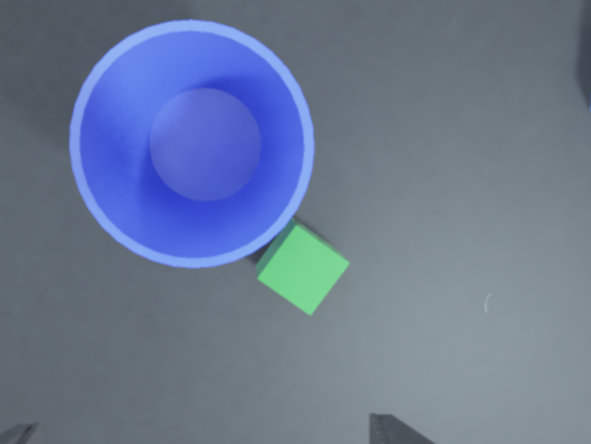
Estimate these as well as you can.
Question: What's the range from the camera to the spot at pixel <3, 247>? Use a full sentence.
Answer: Looking through the camera, the spot at pixel <3, 247> is about 27.2 centimetres away.

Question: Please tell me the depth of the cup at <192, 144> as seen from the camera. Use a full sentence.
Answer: The cup at <192, 144> has a depth from the camera of 27.0 centimetres.

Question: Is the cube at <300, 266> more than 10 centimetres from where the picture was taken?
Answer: Yep.

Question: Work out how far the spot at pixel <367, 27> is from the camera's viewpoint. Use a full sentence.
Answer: Measured from the camera, the spot at pixel <367, 27> is 27.4 centimetres away.

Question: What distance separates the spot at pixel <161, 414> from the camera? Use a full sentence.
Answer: Judging by eye, the spot at pixel <161, 414> is 28.9 centimetres from the camera.

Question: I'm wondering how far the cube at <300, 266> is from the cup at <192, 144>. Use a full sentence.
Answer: From the cup at <192, 144> to the cube at <300, 266> it is 7.1 centimetres.

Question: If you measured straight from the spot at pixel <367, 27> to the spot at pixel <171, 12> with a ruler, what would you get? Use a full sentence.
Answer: The 3D distance between the spot at pixel <367, 27> and the spot at pixel <171, 12> comes to 8.4 centimetres.

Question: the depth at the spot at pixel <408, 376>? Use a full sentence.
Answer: The spot at pixel <408, 376> sits 29.6 centimetres from the camera.

